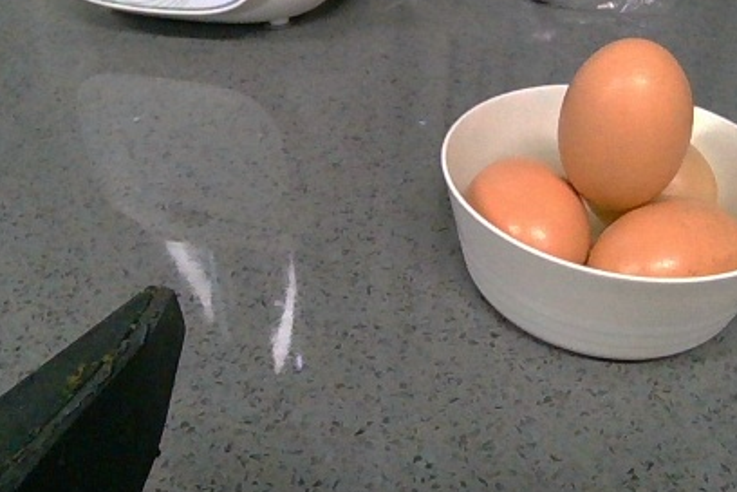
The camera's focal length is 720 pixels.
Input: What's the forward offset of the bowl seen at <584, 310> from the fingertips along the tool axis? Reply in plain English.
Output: Looking down the gripper's axis, the fingertips are behind the bowl seen at <584, 310> by 8.4 centimeters.
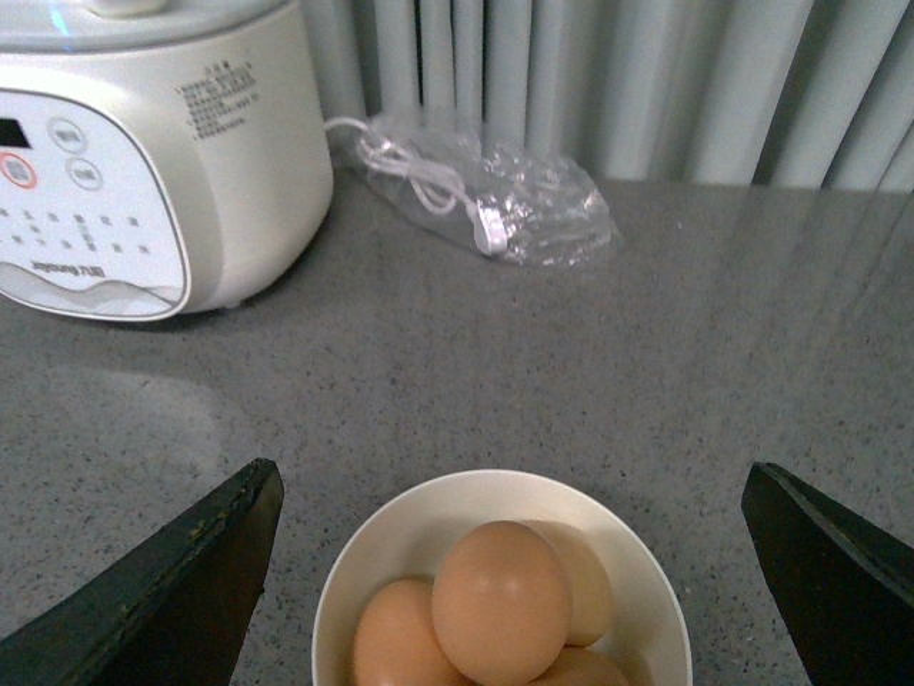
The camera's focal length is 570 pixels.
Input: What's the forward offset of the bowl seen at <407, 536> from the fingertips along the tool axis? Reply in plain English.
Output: Looking down the gripper's axis, the fingertips are behind the bowl seen at <407, 536> by 7.6 centimeters.
